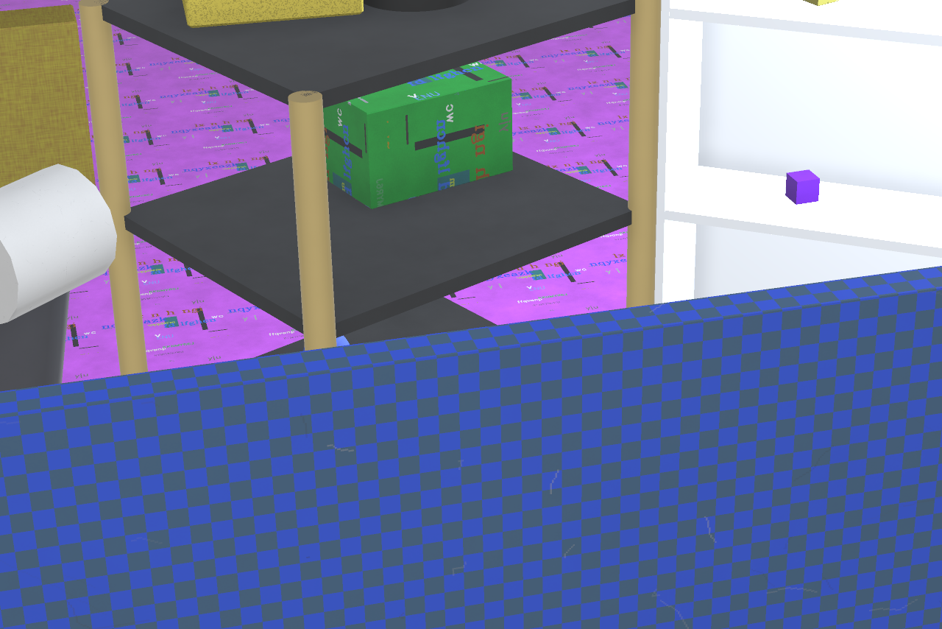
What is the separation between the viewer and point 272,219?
1.407 meters

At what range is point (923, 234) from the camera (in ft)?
9.437

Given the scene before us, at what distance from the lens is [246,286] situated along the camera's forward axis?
1.314 meters

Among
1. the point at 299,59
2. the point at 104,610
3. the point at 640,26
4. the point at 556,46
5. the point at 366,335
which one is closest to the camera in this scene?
the point at 104,610

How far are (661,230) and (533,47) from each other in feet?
5.511

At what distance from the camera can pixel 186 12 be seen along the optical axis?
1299 mm

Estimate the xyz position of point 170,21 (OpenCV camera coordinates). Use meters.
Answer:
(-0.196, -0.191, 1.316)

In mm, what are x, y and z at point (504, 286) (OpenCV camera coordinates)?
(58, -49, 3493)

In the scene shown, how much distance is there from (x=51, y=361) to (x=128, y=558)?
265 millimetres

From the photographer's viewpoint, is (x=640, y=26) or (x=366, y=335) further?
(x=366, y=335)

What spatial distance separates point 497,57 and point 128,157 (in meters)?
0.927

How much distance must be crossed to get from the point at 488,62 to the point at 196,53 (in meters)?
3.264

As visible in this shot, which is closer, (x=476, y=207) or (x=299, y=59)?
(x=299, y=59)

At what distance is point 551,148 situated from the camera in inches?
159.39

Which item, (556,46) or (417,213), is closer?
(417,213)

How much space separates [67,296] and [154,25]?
313mm

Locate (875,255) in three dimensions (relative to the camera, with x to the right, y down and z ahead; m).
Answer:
(0.615, -0.090, 3.073)

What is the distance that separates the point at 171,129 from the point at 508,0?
9.574 ft

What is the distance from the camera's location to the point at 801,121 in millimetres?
3025

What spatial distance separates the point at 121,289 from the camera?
144.2 cm

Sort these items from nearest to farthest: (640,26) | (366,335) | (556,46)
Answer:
(640,26)
(366,335)
(556,46)

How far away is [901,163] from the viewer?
2.995 meters

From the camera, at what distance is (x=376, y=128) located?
1.395m
